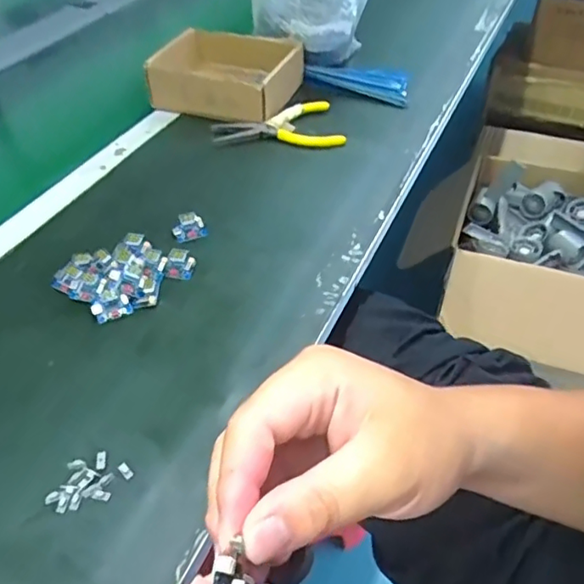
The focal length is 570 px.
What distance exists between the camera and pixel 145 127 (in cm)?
68.8

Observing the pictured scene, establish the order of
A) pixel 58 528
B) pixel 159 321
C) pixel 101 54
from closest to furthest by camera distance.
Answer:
1. pixel 58 528
2. pixel 159 321
3. pixel 101 54

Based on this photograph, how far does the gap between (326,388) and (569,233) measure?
1000 millimetres

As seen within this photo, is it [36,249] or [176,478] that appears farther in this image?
[36,249]

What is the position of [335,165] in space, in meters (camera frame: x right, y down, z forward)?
(0.049, -0.141, 0.630)

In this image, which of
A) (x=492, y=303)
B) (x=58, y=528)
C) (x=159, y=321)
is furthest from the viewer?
(x=492, y=303)

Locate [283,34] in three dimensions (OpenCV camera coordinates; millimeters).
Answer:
(-11, -348, 766)

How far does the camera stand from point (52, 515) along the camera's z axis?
1.144 feet

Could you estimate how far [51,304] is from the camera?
1.565 feet

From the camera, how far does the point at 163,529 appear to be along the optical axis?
0.348m

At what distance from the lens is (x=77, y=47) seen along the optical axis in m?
1.968

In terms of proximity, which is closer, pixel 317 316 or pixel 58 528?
pixel 58 528

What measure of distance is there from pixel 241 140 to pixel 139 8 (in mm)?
1485

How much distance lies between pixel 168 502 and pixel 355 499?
0.185 meters

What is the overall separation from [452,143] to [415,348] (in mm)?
1372

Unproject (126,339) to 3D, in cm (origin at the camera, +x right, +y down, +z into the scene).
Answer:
(-13.1, 3.7, 44.8)

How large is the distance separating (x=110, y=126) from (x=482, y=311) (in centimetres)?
155.5

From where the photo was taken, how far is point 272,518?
0.205 meters

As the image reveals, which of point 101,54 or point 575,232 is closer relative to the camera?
point 575,232

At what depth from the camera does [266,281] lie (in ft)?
1.622

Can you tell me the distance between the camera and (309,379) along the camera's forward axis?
23.6 cm

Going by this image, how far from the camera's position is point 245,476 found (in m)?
0.210

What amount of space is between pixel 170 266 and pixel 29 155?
137.5 cm
